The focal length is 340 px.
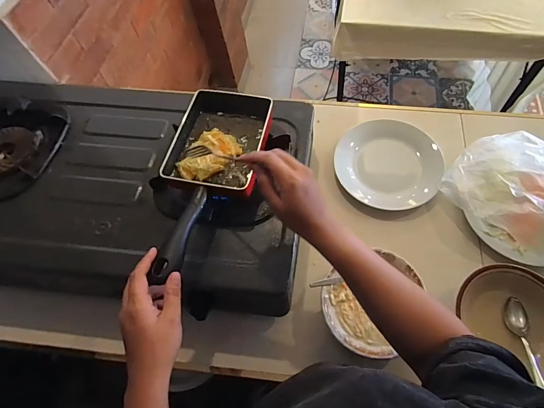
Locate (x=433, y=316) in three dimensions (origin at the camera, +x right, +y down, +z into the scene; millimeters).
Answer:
(191, 131, 380)

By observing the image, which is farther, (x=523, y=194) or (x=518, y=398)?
(x=523, y=194)

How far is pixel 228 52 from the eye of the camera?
1.779 m

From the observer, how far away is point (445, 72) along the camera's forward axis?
1993mm

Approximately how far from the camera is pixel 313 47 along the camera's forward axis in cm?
222.7

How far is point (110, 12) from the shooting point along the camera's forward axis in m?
1.071

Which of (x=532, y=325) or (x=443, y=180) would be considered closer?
(x=532, y=325)

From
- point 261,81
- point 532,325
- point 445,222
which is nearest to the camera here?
point 532,325

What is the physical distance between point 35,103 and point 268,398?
68.7cm

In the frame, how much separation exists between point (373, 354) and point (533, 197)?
1.268 ft

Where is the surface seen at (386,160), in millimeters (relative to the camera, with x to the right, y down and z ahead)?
(258, -97, 721)

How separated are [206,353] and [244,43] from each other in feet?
5.866

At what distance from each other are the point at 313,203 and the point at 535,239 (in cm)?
43.8

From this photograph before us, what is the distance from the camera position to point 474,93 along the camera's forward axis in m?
1.798

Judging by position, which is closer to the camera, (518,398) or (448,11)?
(518,398)

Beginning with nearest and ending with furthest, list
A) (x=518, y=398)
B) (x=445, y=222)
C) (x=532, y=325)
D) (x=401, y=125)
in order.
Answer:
(x=518, y=398) < (x=532, y=325) < (x=445, y=222) < (x=401, y=125)

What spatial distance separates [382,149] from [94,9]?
91.9cm

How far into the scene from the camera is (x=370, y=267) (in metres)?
0.402

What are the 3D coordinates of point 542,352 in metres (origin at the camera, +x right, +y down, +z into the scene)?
(0.419, 0.229, 0.485)

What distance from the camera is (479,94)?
68.37 inches

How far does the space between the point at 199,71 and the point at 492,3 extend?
53.32 inches

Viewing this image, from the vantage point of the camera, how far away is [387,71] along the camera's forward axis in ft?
6.709

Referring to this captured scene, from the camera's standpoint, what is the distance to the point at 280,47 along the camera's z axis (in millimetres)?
2351
